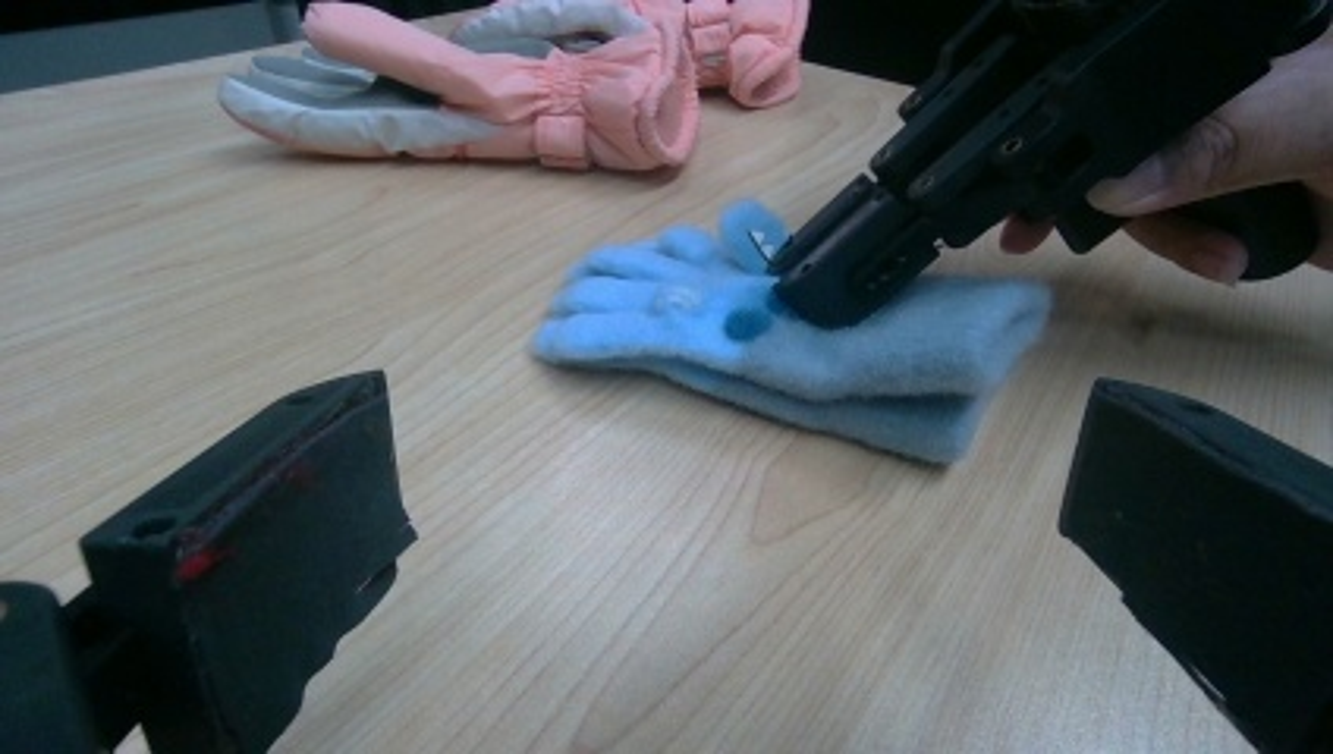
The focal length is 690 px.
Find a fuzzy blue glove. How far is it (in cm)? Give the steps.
Location: (668, 309)
Opposite edges: (584, 264), (1004, 374)
Size in the image = sqrt((1004 - 584)^2 + (374 - 264)^2) = 434 px
Real size ≈ 12.8 cm
Distance = focal length * real size / size in the image = 690 * 12.8 / 434 = 20.4 cm
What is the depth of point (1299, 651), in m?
0.06
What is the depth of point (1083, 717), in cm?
12.8
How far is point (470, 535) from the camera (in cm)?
15.5
